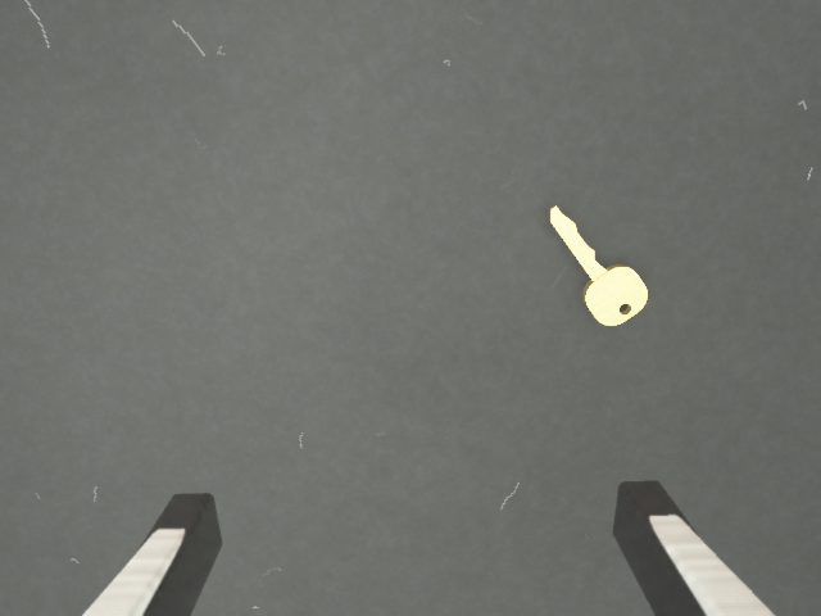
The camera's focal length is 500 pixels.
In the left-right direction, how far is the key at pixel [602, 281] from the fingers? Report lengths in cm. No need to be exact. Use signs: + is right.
6
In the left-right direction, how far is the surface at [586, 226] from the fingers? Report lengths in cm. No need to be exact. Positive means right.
6
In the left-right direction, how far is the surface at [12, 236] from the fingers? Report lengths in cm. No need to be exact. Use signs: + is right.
-12
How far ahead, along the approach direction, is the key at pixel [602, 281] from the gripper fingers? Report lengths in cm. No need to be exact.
8
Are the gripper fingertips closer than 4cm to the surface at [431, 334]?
no
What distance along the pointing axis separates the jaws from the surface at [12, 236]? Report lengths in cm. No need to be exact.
8
